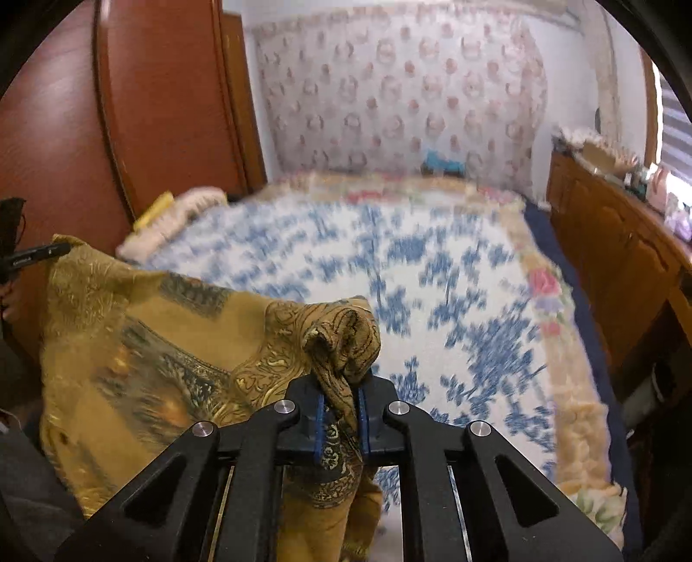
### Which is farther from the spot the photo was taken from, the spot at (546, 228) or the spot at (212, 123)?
The more distant is the spot at (212, 123).

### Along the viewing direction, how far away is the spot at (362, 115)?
It's 1.748 m away.

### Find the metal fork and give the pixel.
I'd need a view that shows the metal fork, and this one doesn't.

